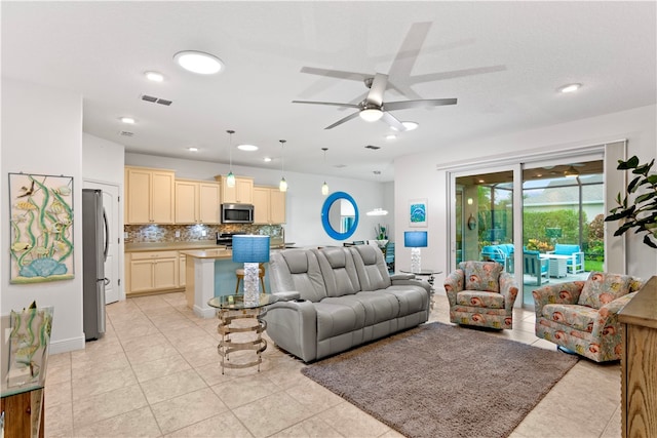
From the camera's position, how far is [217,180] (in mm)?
7223

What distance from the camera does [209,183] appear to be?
695 centimetres

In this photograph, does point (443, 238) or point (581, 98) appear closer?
point (581, 98)

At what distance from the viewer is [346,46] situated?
256 centimetres

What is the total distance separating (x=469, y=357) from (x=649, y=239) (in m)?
2.38

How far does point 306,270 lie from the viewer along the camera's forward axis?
12.6ft

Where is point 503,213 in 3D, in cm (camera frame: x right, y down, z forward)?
(283, -8, 541)

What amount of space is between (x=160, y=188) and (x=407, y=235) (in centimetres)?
462

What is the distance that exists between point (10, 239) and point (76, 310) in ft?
3.00

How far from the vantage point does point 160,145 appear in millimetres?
5742

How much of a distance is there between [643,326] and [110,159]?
6.57 metres

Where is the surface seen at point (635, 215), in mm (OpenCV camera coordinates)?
(3488, -35, 3799)

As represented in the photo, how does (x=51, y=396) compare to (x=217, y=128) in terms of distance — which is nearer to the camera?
(x=51, y=396)

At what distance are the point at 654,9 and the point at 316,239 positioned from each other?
7614mm

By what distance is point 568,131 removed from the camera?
14.9 feet

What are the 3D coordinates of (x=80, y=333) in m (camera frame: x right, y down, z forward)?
(-2.61, 1.21, 3.53)

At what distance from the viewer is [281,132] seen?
499 cm

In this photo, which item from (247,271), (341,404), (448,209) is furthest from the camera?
(448,209)

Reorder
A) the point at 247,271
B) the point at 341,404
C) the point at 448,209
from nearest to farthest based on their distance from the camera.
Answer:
the point at 341,404 < the point at 247,271 < the point at 448,209

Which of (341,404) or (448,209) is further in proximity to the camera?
(448,209)

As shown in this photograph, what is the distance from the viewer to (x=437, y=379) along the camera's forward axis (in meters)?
2.81

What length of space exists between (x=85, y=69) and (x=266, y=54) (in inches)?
65.8

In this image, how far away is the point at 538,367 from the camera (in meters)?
3.03
